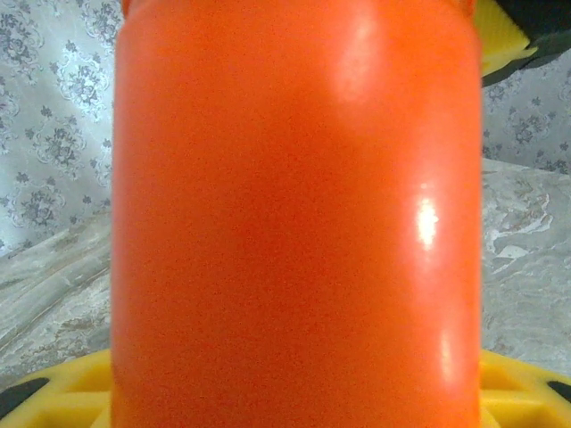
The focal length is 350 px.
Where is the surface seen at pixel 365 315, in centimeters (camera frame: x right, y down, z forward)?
(1.0, 1.3, 4.6)

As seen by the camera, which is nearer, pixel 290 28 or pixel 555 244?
pixel 290 28

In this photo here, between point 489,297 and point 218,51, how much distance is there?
0.371 metres

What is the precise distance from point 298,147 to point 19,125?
1.642 feet

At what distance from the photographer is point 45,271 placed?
1.325 feet

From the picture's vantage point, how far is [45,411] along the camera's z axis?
2.14 inches

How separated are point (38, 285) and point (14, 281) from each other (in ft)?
0.112

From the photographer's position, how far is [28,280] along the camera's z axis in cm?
39.4

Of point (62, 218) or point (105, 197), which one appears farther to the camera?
point (105, 197)

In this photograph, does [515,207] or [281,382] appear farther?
[515,207]

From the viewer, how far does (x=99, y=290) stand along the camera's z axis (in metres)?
0.376

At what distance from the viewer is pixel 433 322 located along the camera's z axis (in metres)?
0.049

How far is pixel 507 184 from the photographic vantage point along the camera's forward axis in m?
0.504

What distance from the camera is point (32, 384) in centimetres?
6.1

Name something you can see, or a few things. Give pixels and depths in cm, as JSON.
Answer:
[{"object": "smooth orange cylindrical plastic bottle", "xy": [294, 224], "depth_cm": 4.6}]

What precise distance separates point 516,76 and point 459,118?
2.079 ft

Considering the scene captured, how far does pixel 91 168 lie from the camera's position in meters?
0.498

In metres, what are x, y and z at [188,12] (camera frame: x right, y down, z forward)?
(-0.014, -0.028, 0.048)
